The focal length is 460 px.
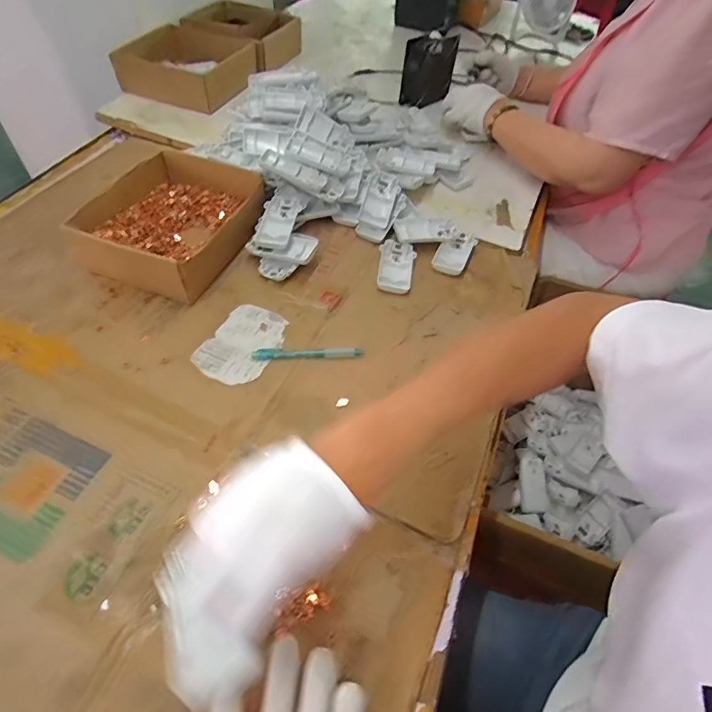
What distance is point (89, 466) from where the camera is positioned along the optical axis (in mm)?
447

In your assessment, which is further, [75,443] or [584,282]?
[584,282]

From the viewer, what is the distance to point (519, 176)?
766 millimetres

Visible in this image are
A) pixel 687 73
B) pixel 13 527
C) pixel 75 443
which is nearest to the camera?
pixel 13 527

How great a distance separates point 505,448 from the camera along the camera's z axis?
2.684 feet

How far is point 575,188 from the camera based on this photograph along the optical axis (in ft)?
2.421

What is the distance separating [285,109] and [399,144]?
0.644 ft

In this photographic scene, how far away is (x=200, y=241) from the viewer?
2.098 feet

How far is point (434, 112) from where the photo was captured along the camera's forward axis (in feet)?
2.886

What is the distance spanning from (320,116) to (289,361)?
16.01 inches

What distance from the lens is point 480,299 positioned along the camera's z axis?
0.626m

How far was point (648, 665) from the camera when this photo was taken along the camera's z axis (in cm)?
28.7

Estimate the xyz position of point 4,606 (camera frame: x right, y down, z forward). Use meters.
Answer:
(-0.287, 0.204, 0.374)

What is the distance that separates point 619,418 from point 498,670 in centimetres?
35.2

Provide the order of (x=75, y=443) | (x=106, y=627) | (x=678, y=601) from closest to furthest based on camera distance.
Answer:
(x=678, y=601)
(x=106, y=627)
(x=75, y=443)

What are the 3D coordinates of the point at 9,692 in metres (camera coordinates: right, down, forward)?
(-0.259, 0.252, 0.344)

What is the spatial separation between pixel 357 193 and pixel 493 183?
0.782ft

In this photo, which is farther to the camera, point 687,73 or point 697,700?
point 687,73

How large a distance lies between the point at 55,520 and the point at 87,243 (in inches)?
12.59

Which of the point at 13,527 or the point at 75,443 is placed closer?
the point at 13,527

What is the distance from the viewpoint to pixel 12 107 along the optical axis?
108.5cm

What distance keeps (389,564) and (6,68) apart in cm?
130.3

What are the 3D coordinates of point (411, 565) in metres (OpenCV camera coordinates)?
(0.051, 0.191, 0.419)
